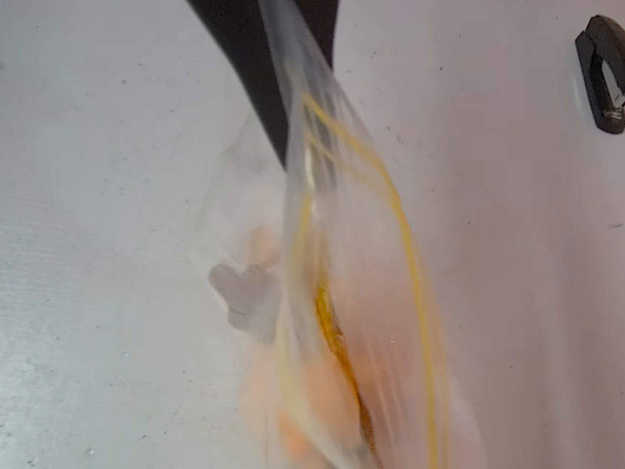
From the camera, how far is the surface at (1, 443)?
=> About 24.8 cm.
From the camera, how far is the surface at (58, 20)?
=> About 36.9 cm.
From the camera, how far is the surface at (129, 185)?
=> About 31.9 cm.
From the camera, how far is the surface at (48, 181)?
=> About 31.4 cm.
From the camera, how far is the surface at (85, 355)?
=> About 27.0 cm.
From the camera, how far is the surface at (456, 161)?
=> About 36.2 cm.
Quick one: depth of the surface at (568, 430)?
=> About 27.0 cm.
